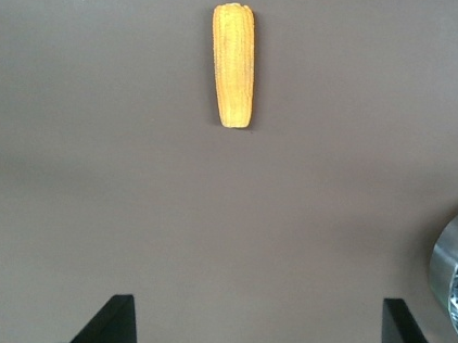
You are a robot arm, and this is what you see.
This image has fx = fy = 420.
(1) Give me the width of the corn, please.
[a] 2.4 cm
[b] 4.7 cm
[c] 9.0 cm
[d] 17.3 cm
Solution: b
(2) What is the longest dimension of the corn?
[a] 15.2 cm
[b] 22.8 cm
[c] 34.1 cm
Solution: a
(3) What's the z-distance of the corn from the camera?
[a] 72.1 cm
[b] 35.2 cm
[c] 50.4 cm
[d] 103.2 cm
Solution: c
